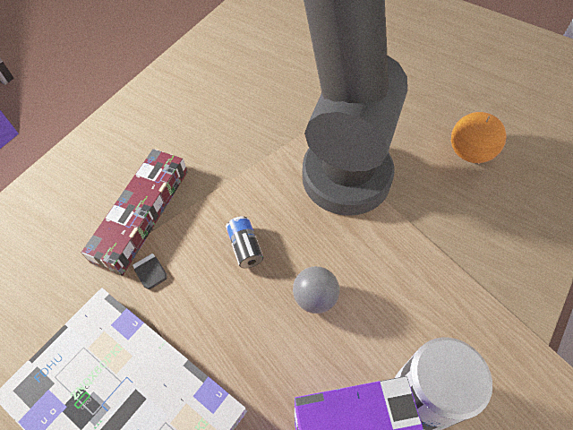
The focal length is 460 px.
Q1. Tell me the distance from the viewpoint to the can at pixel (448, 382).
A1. ~42.1 cm

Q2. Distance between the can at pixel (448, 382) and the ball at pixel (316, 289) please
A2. ~17.1 cm

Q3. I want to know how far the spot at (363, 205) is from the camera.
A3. ~62.0 cm

